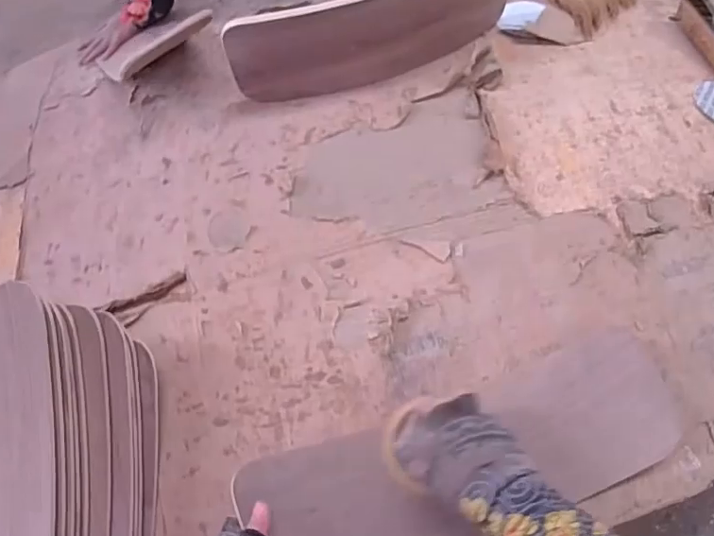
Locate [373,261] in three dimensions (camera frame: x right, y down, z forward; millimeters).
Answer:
(23, -9, 816)

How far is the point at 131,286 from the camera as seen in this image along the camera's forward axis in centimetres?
84.4

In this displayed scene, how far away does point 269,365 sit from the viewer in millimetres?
762

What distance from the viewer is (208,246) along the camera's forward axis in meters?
0.852

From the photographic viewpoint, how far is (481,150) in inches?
34.03

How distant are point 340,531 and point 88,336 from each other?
0.391 meters

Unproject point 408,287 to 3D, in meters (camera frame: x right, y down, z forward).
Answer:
(0.070, 0.026, 0.785)

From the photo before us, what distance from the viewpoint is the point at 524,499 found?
485 mm

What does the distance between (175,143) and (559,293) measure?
66.8 centimetres

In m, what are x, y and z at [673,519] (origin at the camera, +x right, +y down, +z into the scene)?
(0.854, 0.666, 1.297)

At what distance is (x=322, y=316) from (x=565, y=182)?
0.418 meters

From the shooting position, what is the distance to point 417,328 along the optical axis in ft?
2.485

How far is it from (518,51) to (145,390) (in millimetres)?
839

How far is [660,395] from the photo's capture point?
2.075ft

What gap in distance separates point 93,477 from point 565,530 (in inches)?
21.59

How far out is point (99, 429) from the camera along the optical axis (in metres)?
0.659

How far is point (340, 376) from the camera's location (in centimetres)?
74.6
